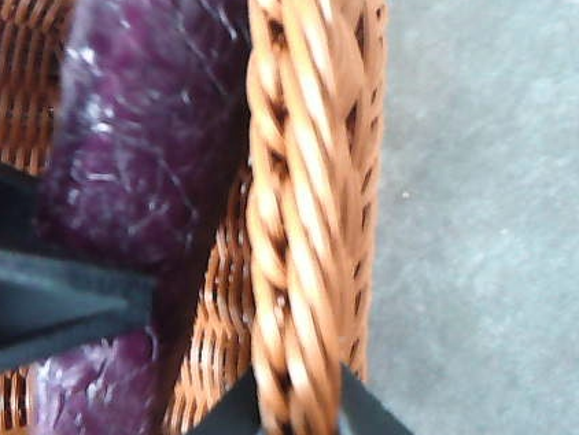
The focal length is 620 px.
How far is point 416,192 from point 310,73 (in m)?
0.168

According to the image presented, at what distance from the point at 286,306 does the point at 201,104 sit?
0.049 metres

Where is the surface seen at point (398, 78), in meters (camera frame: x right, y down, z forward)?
(0.047, -0.059, 0.266)

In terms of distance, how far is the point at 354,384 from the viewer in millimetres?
109

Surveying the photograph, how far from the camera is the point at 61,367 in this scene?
12.5cm

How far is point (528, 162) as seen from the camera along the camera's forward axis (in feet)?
0.762

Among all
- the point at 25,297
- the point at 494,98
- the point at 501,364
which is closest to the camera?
the point at 25,297

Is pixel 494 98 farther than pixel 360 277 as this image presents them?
Yes

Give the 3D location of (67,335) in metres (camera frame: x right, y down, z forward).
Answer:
(-0.041, 0.022, 0.115)

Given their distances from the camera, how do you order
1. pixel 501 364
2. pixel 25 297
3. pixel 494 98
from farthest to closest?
pixel 494 98 → pixel 501 364 → pixel 25 297

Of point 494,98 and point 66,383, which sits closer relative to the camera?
point 66,383

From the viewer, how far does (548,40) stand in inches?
9.37

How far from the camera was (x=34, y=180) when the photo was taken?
165 millimetres

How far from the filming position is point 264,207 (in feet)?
0.312

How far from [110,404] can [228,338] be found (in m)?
0.077

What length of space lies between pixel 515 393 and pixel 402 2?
16.9 cm

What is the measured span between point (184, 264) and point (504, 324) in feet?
0.472

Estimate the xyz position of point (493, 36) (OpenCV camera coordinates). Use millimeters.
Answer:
(81, -72, 249)

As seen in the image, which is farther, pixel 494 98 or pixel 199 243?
pixel 494 98

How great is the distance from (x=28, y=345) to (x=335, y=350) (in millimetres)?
59

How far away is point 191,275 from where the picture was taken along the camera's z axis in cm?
12.9

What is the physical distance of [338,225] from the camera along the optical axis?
9.6 centimetres

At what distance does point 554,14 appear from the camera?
0.239 metres
